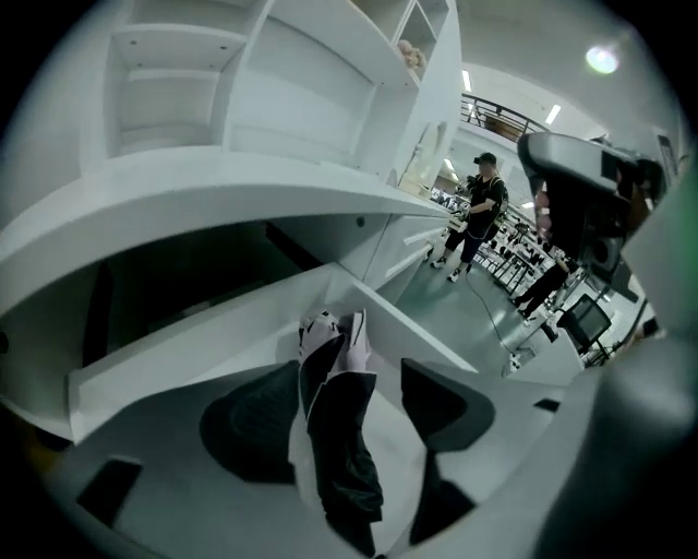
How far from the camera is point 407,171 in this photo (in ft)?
4.176

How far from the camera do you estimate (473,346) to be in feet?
3.795

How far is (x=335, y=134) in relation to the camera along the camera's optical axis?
0.619 meters

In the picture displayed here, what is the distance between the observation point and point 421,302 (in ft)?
4.619

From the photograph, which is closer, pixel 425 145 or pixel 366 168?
pixel 366 168

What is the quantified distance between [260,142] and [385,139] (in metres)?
0.569

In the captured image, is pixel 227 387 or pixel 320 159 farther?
pixel 320 159

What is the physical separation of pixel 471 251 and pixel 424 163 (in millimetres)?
1218

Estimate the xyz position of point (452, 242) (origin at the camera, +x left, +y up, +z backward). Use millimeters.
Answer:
(-1449, 532, -2092)

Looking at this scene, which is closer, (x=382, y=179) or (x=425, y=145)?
(x=382, y=179)

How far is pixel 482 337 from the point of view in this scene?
4.184 ft

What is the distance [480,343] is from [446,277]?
3.221 feet

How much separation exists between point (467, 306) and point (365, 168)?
174.3cm

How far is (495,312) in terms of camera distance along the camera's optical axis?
1739 mm

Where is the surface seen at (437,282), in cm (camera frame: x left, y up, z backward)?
(-104.2, -2.2, -181.7)

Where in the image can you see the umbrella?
[340, 449]

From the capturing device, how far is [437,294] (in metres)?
1.609

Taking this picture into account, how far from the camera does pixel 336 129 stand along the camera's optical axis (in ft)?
1.971
